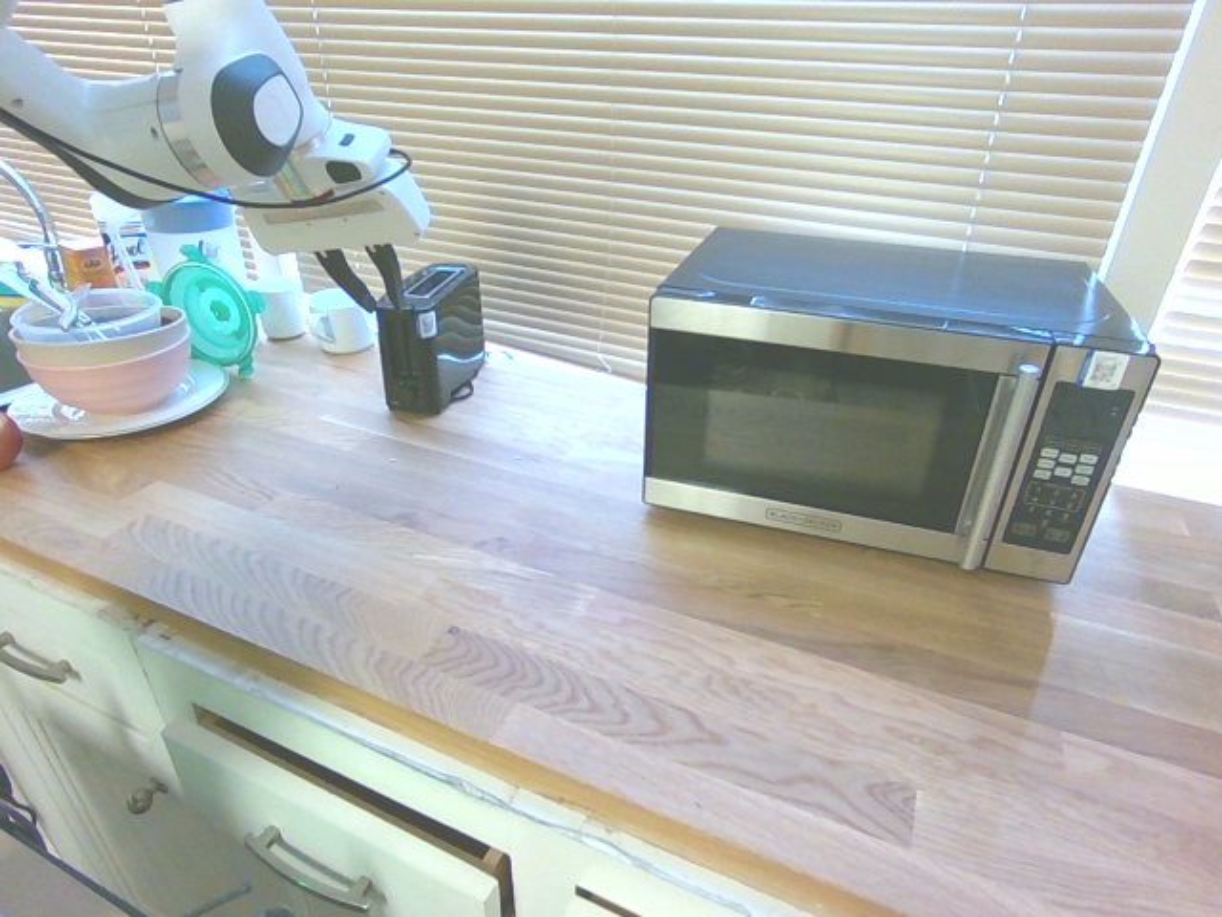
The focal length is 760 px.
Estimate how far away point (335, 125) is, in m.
0.726
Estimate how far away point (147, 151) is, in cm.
60.2
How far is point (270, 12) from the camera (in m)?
0.647
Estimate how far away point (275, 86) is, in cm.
62.0
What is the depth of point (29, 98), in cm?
54.0
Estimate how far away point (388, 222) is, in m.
0.772
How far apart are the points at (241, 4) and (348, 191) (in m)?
0.173
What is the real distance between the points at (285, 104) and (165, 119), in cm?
9.2
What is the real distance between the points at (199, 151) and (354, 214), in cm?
18.4
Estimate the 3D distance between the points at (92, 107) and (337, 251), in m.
0.257
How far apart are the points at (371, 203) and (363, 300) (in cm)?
14.3
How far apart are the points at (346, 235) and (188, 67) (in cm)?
22.4
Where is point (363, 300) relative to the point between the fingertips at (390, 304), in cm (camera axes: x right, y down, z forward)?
-2.7, -0.2, -1.4
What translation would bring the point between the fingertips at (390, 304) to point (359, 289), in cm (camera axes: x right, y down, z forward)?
-2.7, -1.2, -2.7
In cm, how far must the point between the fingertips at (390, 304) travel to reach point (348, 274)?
6.1
